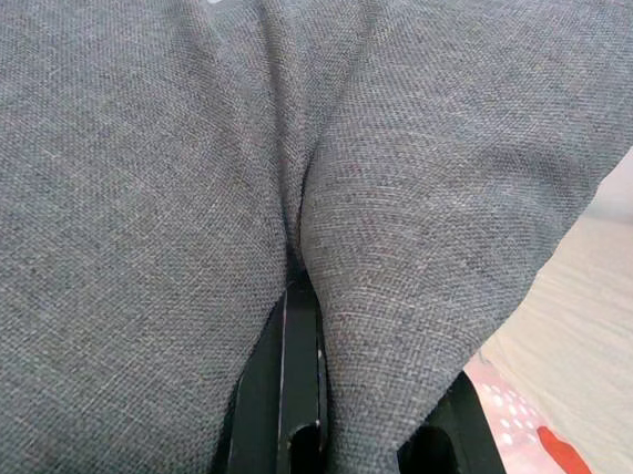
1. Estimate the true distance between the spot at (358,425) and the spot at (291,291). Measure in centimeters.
3.0
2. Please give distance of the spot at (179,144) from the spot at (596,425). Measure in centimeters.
59.6
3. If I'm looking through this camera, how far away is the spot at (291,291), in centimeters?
8.6
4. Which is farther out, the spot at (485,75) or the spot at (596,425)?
spot at (596,425)
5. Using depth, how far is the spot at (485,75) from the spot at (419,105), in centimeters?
1.8
